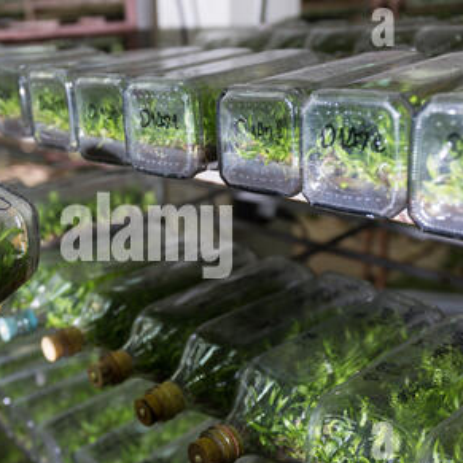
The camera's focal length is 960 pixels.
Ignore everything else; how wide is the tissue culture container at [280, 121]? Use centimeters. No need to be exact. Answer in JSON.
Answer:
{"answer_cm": 7}
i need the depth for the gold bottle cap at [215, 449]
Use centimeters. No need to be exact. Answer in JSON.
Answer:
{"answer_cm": 62}
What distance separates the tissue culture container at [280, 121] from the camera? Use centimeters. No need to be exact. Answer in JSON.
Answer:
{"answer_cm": 57}
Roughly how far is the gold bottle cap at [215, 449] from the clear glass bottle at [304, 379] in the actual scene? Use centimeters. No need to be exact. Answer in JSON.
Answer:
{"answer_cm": 9}
